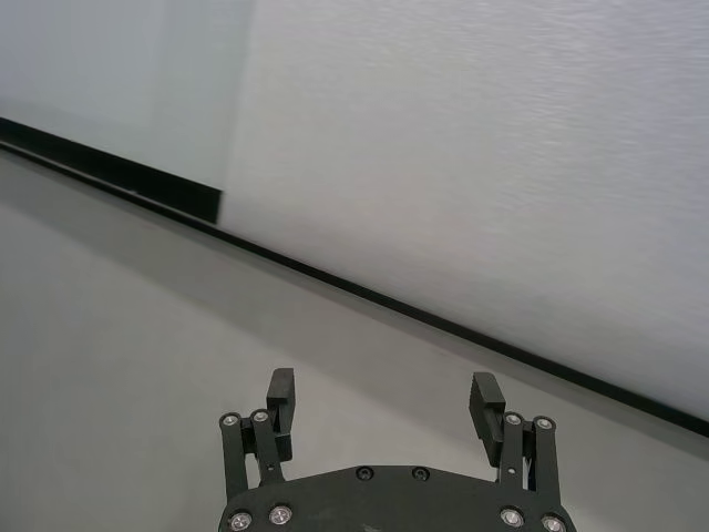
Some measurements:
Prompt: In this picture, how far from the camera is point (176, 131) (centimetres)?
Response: Around 51.7 cm.

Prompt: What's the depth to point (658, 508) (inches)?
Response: Around 16.0 in.

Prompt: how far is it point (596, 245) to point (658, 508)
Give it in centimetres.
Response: Around 25.8 cm.

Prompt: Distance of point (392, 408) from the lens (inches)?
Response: Around 19.0 in.

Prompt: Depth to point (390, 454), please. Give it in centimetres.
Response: Around 48.9 cm.

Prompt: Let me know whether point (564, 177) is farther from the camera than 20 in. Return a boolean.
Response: False

